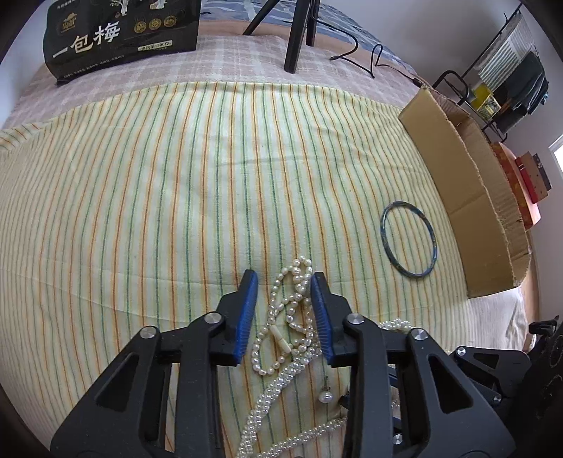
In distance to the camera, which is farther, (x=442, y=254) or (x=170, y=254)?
(x=442, y=254)

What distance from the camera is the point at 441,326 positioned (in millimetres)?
139

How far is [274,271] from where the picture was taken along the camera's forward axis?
0.404ft

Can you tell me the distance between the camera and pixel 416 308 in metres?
0.139

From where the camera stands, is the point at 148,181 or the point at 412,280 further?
the point at 412,280

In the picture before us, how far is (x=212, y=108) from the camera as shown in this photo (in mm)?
159

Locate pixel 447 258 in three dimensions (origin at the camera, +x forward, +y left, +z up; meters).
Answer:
(0.167, -0.162, -0.036)

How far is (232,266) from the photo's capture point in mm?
118

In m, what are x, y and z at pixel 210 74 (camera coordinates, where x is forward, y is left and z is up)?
(0.179, 0.075, 0.153)

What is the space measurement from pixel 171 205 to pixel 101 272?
6.2 cm

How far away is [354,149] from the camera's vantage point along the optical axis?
0.600 ft

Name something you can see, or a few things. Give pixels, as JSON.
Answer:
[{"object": "open cardboard box", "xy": [472, 197]}]

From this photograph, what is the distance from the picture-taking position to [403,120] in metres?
0.229

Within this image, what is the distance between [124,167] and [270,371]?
16.1 cm

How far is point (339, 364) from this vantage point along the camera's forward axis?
6.4cm

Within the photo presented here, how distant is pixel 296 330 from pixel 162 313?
75 millimetres

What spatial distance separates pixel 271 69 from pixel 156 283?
247 mm

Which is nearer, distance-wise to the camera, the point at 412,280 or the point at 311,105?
the point at 412,280
